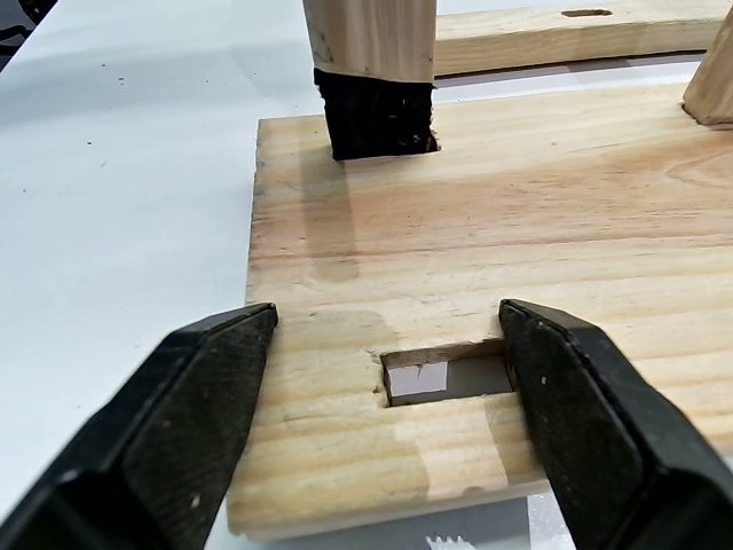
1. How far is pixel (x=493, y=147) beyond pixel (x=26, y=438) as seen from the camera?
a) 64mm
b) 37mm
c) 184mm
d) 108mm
b)
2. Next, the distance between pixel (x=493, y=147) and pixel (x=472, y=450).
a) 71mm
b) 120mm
b)
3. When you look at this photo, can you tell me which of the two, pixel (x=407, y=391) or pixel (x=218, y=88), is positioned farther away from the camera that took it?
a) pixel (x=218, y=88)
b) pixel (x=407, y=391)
a)
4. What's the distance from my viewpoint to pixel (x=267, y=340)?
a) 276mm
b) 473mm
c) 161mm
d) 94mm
d)
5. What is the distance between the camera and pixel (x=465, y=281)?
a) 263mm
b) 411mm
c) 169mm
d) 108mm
d)
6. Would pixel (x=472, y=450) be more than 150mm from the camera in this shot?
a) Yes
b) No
b)
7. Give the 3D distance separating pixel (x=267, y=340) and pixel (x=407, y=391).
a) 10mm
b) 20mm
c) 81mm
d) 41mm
d)
